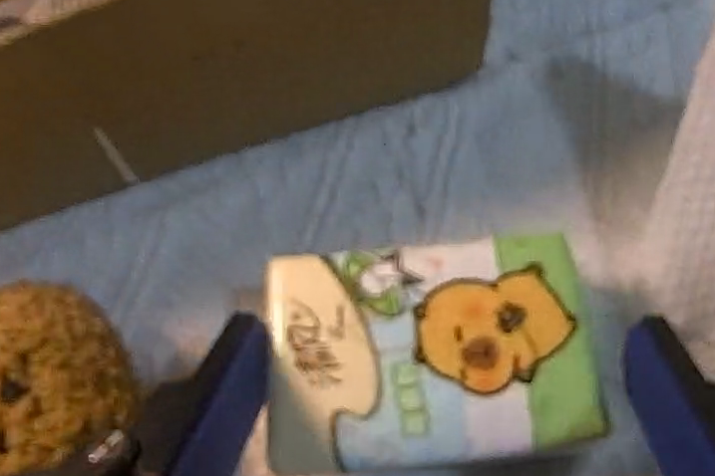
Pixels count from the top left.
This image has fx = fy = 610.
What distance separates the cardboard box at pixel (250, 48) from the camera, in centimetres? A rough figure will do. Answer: 14cm
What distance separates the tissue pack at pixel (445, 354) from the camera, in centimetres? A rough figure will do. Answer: 11cm
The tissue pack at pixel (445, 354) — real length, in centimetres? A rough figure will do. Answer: 6cm
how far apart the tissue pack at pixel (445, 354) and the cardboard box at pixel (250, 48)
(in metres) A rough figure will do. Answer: 0.08m
